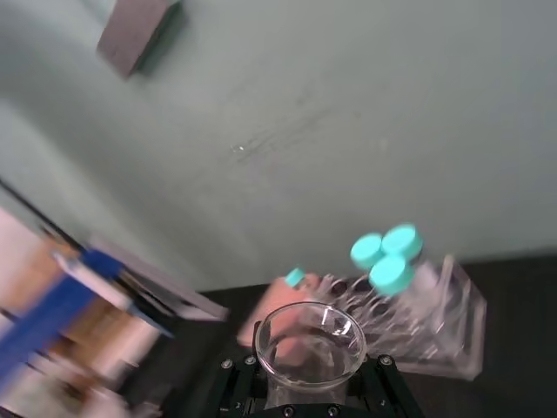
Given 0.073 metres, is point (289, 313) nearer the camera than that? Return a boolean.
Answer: false
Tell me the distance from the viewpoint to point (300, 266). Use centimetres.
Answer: 120.2 centimetres
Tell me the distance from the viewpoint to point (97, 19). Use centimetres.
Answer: 78.9 centimetres
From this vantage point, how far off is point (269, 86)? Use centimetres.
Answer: 70.4 centimetres
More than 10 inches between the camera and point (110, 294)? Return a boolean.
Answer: true
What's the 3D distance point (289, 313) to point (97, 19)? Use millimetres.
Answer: 908 millimetres
